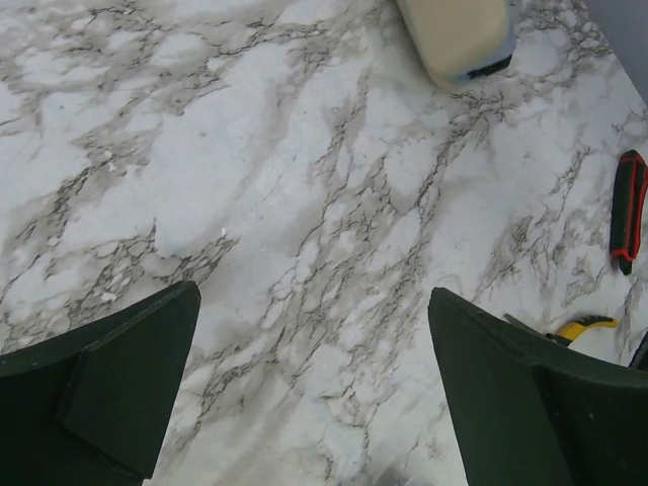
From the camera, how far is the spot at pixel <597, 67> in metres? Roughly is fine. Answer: 0.50m
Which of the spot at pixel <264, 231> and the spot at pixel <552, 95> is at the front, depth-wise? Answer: the spot at pixel <264, 231>
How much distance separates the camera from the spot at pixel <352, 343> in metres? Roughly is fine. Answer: 0.31m
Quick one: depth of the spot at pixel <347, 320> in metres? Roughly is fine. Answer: 0.32m
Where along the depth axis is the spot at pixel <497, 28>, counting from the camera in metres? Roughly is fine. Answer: 0.31m
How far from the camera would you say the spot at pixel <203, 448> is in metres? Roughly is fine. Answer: 0.26m
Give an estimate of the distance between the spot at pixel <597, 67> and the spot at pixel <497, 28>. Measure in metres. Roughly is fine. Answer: 0.29m
